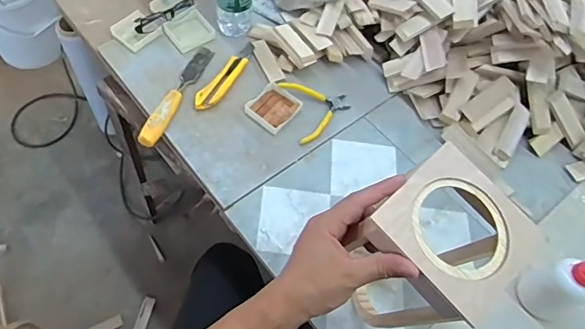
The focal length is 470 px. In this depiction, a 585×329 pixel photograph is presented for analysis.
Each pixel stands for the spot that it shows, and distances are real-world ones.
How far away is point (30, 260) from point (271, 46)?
997 millimetres

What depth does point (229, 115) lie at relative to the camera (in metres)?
0.78

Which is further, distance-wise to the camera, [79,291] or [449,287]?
[79,291]

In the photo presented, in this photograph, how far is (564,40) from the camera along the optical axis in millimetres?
719

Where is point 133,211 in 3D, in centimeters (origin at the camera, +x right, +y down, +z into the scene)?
(-48.8, 14.3, 139.3)

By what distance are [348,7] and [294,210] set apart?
1.327 feet

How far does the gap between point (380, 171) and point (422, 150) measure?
3.30 inches

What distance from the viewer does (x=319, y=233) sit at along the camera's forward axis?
0.45 meters

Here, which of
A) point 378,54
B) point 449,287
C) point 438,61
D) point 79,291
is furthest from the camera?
point 79,291

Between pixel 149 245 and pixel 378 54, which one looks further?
pixel 149 245

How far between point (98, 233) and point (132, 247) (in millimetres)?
125

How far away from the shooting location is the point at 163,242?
1369mm

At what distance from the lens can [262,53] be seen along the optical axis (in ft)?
2.79

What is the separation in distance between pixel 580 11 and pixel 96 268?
128.7cm

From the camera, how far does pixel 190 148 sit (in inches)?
29.05

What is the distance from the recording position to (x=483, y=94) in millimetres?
809

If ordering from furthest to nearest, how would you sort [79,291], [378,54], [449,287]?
[79,291], [378,54], [449,287]

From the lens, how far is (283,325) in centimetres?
44.1

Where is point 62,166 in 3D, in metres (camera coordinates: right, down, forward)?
(-0.763, 0.009, 1.477)

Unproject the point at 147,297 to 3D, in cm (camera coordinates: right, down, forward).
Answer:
(-40.3, 37.0, 127.1)

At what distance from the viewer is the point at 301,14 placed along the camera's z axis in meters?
0.90

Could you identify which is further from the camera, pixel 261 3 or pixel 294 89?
pixel 261 3

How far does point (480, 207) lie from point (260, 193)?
0.34 metres
